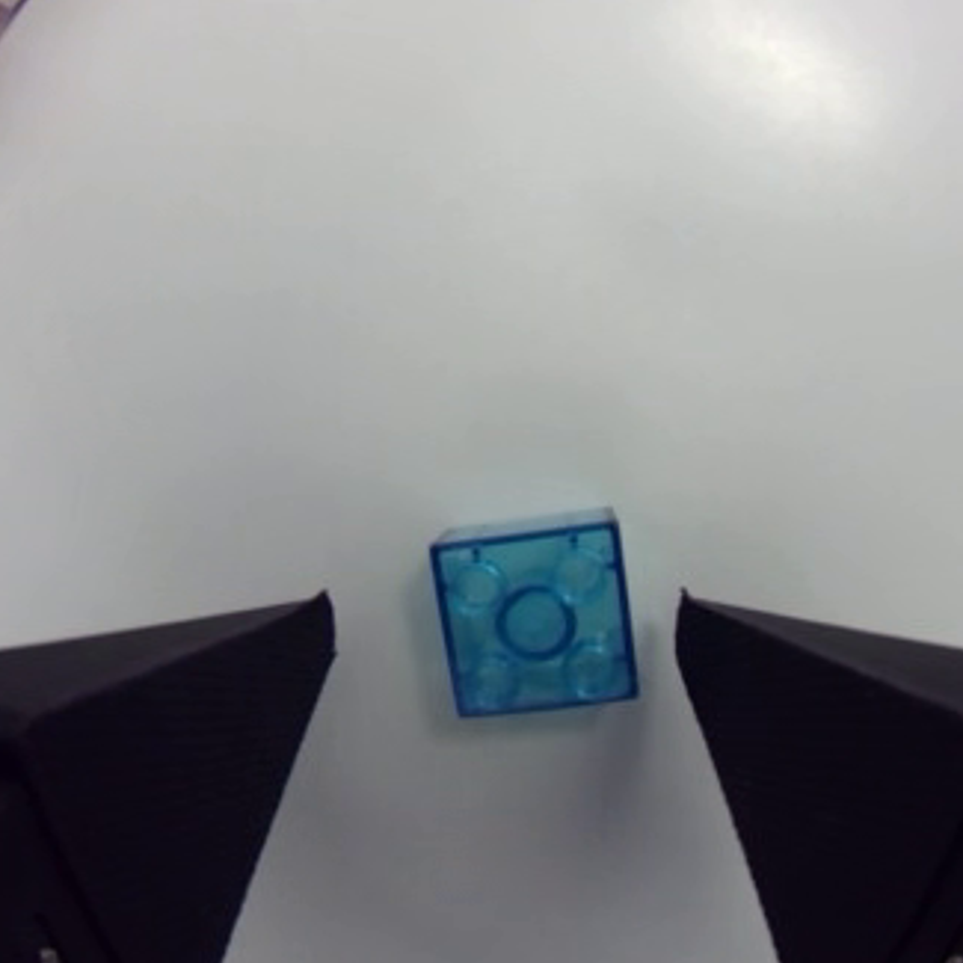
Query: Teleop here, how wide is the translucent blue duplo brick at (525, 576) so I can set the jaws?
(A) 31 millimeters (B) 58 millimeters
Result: A
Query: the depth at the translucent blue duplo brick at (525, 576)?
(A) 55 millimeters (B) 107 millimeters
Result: B
